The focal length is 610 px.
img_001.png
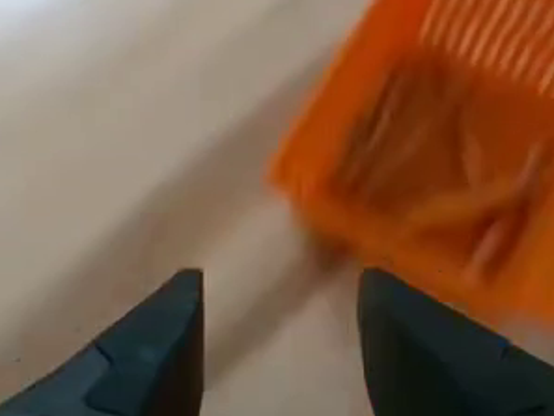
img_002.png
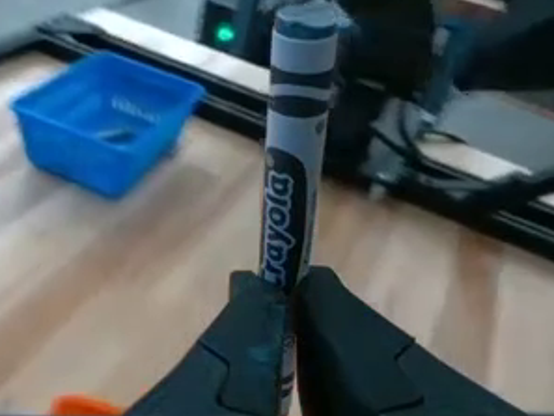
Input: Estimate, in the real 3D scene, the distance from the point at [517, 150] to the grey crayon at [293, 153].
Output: Roughly 2923 millimetres
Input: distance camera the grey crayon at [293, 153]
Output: Roughly 88 millimetres
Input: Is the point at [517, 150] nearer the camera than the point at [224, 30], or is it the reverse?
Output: The point at [224, 30]
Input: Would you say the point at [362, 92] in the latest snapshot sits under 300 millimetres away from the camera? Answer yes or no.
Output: No
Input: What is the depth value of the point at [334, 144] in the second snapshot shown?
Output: Roughly 603 millimetres
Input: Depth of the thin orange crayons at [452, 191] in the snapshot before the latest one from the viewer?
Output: Roughly 283 millimetres
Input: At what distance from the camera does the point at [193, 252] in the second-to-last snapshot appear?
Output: Roughly 269 millimetres
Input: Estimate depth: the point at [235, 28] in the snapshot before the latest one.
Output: Roughly 321 millimetres
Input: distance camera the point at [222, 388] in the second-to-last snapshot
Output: Roughly 246 millimetres
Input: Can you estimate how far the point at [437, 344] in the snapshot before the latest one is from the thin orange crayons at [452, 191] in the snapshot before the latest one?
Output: Roughly 215 millimetres
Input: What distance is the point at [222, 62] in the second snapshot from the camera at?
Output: Roughly 757 millimetres
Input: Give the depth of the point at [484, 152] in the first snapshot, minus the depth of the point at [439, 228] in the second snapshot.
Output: -289 millimetres
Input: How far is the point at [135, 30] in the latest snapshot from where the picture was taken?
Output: Roughly 768 millimetres
